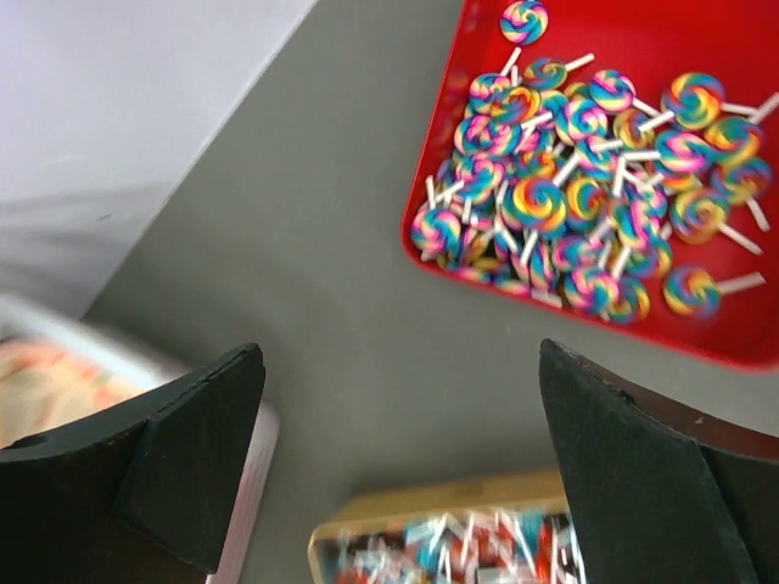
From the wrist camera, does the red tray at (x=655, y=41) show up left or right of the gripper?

Right.

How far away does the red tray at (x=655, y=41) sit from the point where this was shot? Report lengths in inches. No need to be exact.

10 inches.

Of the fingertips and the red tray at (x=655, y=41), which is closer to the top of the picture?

The red tray at (x=655, y=41).

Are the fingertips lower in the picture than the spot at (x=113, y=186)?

Yes.

